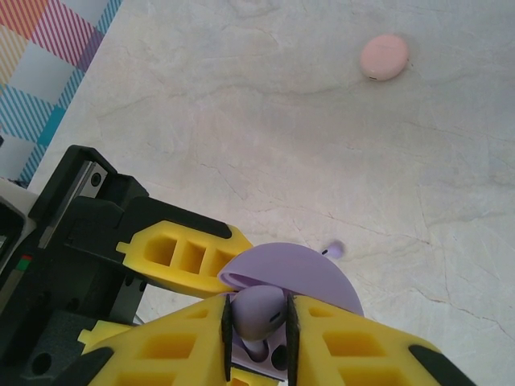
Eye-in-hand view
Locate the pink round disc relative to the gripper fingertips. Express the answer as x, y, z in centimetres on the camera axes x right, y down, z forward.
=> (13.9, -18.3, 24.4)
Please provide the x, y, z coordinates, in centimetres, of the lid in a frame centered at the closed fingertips of the gripper and aligned with the camera (x right, y down, z forward).
=> (1.6, -1.0, 0.7)
How many centimetres is the lilac earbud from the camera along each axis? The axes are x right, y down, z forward; give signed x, y, z.
=> (0.1, 3.2, 8.9)
